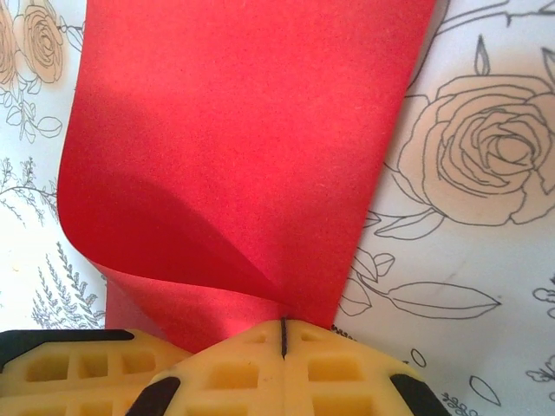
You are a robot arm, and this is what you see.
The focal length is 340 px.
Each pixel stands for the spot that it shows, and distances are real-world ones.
1. Can you measure pixel (272, 194) to pixel (497, 326)? A rough figure will do.
Roughly 2 inches in a straight line.
2. Can you measure pixel (401, 320) to pixel (83, 337)? A rough figure will do.
Roughly 4 inches in a straight line.
3. Can you measure pixel (140, 297) to pixel (412, 297)? A rough figure will do.
Roughly 4 inches in a straight line.
4. Give me the depth of pixel (412, 297). A rough figure will do.
Approximately 3 inches.
